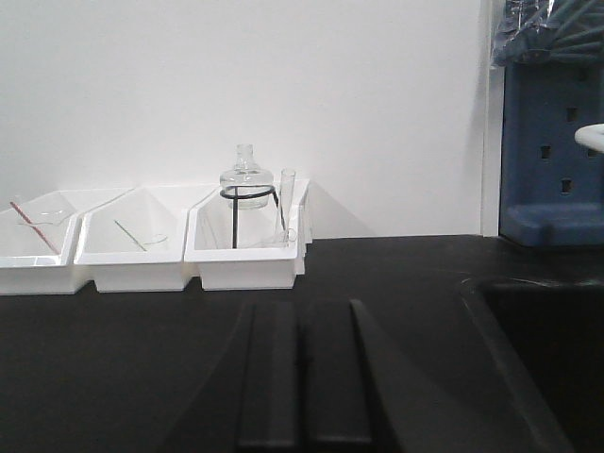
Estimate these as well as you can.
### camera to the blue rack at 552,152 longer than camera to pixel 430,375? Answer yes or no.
Yes

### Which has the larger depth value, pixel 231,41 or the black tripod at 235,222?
Pixel 231,41

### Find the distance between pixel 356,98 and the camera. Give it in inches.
About 30.5 in

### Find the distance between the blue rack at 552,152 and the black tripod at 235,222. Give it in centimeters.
About 50.4 cm

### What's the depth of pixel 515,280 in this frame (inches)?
About 24.2 in

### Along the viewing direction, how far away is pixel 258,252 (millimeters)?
About 609 mm

